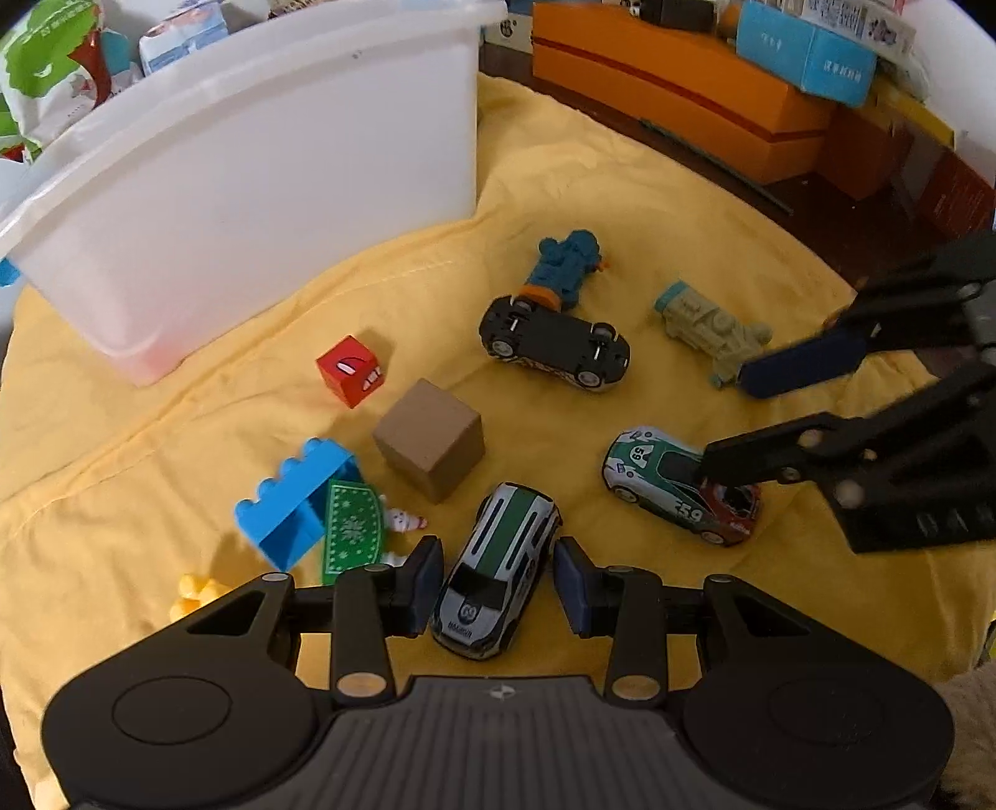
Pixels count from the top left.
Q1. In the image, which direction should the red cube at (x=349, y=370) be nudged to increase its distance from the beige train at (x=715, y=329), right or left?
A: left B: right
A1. A

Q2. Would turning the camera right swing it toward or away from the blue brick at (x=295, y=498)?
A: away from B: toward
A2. A

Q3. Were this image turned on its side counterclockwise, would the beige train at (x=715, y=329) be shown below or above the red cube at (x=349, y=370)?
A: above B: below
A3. A

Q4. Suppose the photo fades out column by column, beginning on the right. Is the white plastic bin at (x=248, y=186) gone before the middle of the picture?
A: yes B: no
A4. B

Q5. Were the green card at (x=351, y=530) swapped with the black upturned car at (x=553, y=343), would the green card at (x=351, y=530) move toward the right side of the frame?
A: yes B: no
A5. A

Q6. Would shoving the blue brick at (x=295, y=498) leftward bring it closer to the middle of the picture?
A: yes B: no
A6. B

